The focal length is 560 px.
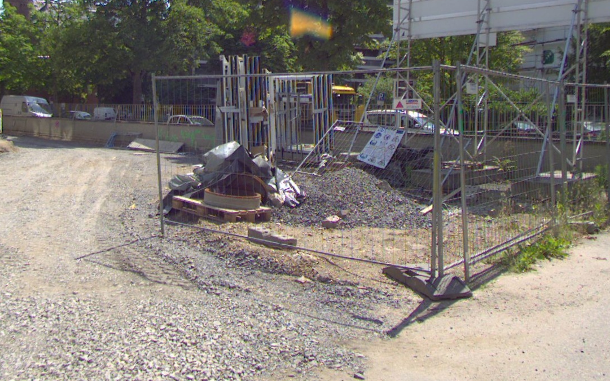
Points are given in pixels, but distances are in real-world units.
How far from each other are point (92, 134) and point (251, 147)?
18797 mm

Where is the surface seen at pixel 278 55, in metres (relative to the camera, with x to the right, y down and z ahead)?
(-2.14, -10.53, 44.99)

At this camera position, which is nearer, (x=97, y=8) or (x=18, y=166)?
(x=18, y=166)

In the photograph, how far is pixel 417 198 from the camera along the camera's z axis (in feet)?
36.8

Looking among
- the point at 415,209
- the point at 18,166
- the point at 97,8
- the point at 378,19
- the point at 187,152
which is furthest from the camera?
the point at 97,8

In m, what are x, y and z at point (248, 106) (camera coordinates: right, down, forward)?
(-1.00, -1.43, 9.86)

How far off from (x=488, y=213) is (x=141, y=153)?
12536 mm

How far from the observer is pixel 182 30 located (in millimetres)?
27928

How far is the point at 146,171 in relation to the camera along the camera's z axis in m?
14.3

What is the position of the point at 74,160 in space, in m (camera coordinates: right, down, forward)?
(-6.86, -0.80, 15.95)

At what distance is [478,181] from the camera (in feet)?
41.8

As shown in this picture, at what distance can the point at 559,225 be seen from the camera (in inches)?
309

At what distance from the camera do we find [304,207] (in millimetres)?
8162

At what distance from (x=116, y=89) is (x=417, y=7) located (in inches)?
2263

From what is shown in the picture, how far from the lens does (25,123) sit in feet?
101

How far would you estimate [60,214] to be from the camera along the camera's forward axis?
26.1ft

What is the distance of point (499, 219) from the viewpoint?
863cm

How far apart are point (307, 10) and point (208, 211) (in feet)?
46.5

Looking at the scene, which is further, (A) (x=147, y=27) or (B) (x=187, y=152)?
(A) (x=147, y=27)

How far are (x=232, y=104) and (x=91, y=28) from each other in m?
20.5

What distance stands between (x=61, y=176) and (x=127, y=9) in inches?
706

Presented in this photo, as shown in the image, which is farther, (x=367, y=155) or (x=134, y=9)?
(x=134, y=9)

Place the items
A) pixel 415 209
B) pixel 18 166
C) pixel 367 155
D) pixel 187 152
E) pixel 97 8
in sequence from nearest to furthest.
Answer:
pixel 415 209
pixel 367 155
pixel 18 166
pixel 187 152
pixel 97 8
